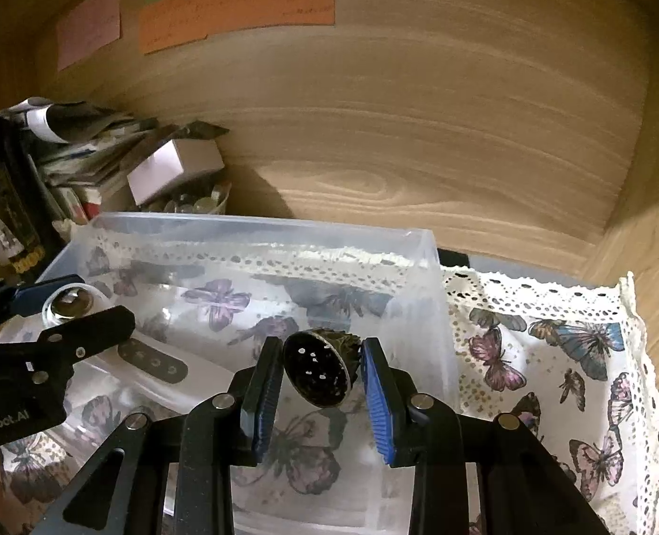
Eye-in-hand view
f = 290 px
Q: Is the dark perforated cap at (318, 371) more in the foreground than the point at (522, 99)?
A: yes
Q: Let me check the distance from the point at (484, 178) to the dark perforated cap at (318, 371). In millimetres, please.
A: 228mm
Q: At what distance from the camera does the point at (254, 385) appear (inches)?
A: 3.2in
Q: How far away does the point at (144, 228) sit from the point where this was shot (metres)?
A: 0.191m
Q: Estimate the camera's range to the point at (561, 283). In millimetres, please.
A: 210mm
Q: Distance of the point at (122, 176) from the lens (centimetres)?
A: 21.9cm
